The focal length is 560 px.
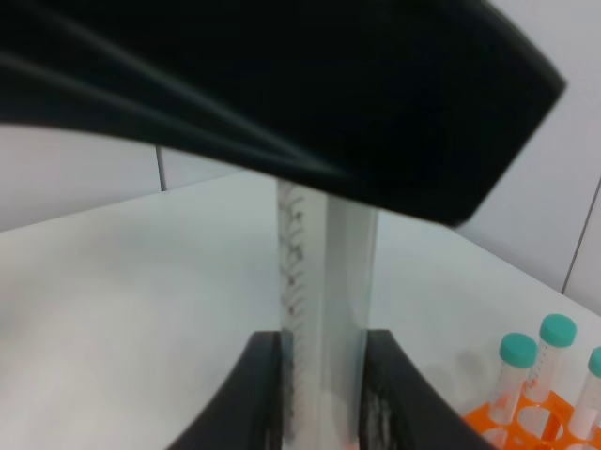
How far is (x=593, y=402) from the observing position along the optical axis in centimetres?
35.0

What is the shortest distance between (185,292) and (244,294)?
58mm

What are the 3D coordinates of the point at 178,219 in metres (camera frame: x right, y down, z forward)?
(-0.142, -0.011, 0.673)

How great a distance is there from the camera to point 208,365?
1.551 feet

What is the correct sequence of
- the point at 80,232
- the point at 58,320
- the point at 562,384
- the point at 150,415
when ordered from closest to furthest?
the point at 150,415 < the point at 562,384 < the point at 58,320 < the point at 80,232

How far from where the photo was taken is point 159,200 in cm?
71.1

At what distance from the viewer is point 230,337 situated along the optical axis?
0.501 meters

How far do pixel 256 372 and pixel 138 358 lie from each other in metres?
0.410

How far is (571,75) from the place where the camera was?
51.0 centimetres

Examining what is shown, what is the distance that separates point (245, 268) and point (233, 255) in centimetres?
2.8

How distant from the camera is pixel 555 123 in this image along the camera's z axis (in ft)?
1.762

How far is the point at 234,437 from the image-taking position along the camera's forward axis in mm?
77

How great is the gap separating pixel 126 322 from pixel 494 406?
1.041ft

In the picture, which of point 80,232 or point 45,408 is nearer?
point 45,408

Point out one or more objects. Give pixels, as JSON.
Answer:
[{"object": "test tube", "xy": [319, 272]}]

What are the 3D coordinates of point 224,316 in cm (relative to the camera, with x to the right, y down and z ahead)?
(-6.9, 8.2, 52.6)

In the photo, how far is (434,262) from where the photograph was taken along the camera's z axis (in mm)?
616

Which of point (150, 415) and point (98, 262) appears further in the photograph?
point (98, 262)
